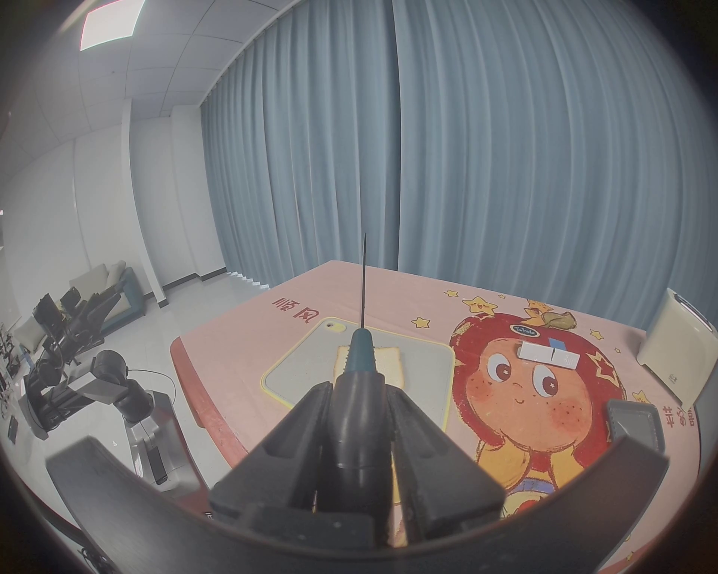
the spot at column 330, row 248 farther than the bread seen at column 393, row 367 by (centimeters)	117.2
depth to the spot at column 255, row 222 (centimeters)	181.0
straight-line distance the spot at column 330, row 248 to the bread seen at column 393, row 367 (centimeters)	126.5
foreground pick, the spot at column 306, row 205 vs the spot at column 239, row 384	spot at column 239, row 384
